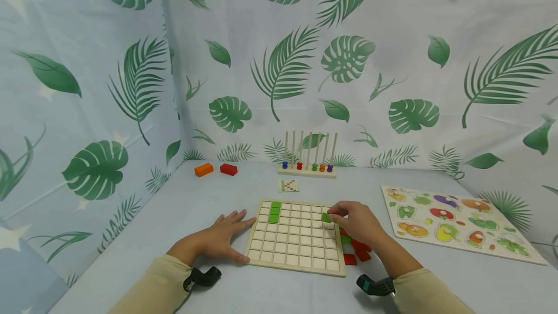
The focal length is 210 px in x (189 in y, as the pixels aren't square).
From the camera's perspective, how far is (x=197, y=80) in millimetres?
659

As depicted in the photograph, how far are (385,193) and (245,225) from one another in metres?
0.450

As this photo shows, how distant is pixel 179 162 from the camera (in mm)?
824

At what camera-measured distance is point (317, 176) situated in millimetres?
759

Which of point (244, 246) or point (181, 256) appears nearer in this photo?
point (181, 256)

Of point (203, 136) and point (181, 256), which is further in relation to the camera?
point (203, 136)

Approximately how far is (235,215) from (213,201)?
0.102 m

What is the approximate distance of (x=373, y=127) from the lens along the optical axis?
0.697 meters

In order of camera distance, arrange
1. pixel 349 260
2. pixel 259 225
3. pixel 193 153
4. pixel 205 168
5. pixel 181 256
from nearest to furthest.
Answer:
pixel 181 256
pixel 349 260
pixel 259 225
pixel 205 168
pixel 193 153

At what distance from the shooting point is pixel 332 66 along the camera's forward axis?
0.591 metres

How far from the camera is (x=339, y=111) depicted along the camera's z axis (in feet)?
2.197

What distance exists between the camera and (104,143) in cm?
43.2

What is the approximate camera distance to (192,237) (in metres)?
0.452

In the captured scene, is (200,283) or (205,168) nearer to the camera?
(200,283)

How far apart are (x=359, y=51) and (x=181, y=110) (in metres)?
0.597

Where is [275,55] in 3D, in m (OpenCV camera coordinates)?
(0.014, -0.323, 0.603)

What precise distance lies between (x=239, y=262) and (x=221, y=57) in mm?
598

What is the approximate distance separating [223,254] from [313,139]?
0.492 m

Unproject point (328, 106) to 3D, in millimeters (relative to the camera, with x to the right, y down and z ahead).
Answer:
(184, -177, 668)

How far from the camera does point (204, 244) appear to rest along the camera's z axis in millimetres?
446

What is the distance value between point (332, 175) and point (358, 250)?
12.45 inches

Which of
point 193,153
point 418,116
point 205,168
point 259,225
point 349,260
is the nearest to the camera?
point 349,260

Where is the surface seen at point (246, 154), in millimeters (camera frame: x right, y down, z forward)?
(-96, -11, 831)
